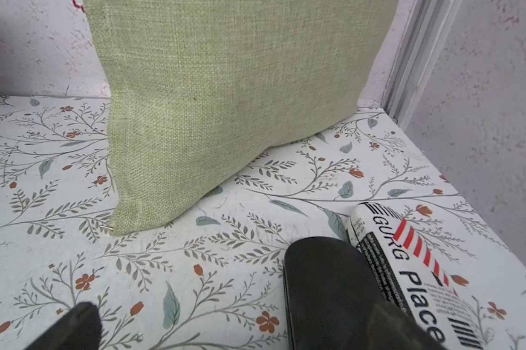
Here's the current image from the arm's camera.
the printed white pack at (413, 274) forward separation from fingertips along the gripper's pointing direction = 8.2 centimetres.
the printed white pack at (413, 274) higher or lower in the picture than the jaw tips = Higher.
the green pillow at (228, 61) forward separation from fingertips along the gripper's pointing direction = 14.5 centimetres.
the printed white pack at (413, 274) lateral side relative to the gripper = Right.
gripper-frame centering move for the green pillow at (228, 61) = 0.6 centimetres to the left; 5.4 centimetres up.
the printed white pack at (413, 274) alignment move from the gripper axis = 12.3 centimetres to the right; 6.9 centimetres down.
